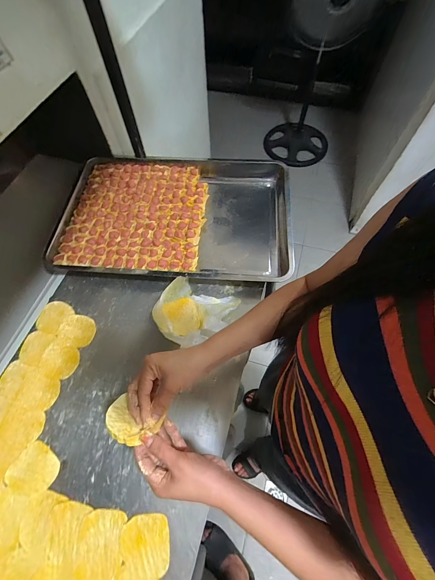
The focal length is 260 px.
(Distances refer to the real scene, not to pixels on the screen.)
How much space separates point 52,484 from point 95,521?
0.331 feet

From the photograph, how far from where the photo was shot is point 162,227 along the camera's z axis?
66.5cm

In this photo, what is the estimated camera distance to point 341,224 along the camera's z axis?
1.67 m

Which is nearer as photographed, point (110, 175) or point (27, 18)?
point (27, 18)

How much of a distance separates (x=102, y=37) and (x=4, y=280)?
0.64 meters

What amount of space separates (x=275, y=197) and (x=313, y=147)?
4.986 feet

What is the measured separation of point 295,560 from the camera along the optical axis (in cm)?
27.0

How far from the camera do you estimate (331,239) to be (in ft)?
5.37

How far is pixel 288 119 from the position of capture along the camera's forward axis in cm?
204.0

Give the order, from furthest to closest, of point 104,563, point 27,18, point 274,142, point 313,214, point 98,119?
1. point 274,142
2. point 313,214
3. point 98,119
4. point 27,18
5. point 104,563

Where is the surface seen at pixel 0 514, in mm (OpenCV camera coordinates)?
(-364, 378, 440)

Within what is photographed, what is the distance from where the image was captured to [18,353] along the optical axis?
1.837 ft

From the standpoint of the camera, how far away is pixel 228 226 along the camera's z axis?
709 mm

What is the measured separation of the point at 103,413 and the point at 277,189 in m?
0.71

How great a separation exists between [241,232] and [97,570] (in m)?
0.72

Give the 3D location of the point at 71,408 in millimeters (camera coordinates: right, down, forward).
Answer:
(-284, 230, 510)

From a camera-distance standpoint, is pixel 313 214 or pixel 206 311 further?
pixel 313 214

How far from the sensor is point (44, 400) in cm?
51.8

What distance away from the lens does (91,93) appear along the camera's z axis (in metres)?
0.63

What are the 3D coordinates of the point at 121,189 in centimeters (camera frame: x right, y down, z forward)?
(-26.8, -28.1, 73.2)

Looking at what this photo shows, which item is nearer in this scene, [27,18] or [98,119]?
[27,18]

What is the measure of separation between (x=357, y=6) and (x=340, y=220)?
971mm

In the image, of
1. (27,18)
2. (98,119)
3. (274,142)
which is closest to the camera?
(27,18)
